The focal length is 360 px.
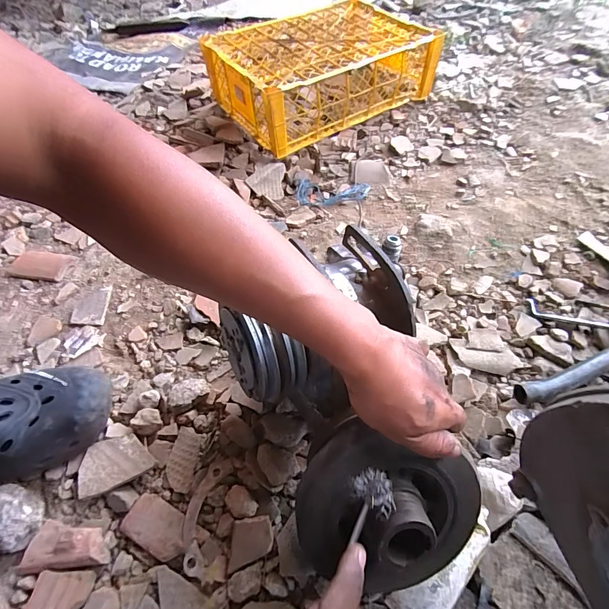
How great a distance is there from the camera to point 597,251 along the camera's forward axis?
1.892 ft

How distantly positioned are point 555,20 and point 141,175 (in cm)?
157.2

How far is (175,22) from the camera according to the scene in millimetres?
1173

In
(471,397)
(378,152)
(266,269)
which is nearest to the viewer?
(266,269)

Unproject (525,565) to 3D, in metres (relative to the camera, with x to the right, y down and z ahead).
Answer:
(0.212, 0.249, 0.350)

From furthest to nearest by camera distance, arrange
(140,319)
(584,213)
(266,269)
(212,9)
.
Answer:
(212,9)
(584,213)
(140,319)
(266,269)

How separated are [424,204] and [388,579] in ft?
1.928

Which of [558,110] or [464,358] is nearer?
[464,358]

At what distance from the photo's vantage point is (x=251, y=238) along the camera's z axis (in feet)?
0.711

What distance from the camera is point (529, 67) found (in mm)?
958

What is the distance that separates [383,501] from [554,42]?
55.34 inches

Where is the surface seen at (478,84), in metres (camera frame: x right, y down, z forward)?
(0.459, -0.578, 0.905)

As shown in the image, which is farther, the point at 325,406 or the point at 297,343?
the point at 325,406

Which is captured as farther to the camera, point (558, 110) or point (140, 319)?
point (558, 110)

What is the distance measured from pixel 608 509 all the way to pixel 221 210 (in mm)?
226

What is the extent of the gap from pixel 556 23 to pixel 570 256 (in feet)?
3.536

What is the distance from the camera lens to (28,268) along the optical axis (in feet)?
1.934

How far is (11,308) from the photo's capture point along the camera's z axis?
0.552 metres

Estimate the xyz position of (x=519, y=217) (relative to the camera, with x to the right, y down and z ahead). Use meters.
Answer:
(0.392, -0.160, 0.635)

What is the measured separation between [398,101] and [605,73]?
0.590 m

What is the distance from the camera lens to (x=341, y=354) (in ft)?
0.791

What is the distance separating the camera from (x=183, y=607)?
14.20 inches

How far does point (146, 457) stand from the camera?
1.403 feet
